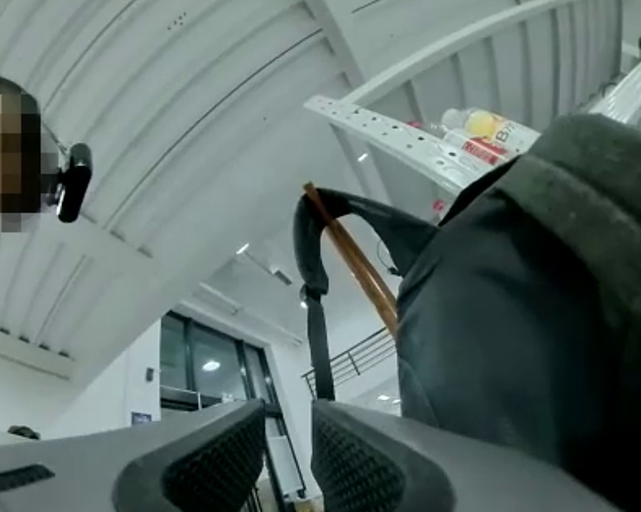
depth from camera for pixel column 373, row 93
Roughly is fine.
47cm.
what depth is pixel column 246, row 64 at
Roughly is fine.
110cm.
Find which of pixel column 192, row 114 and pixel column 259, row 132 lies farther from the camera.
Pixel column 259, row 132.
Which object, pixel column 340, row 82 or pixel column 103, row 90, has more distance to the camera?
Pixel column 340, row 82.
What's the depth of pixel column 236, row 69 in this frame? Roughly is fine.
110cm.
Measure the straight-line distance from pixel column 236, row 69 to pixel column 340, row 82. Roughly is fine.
62cm.
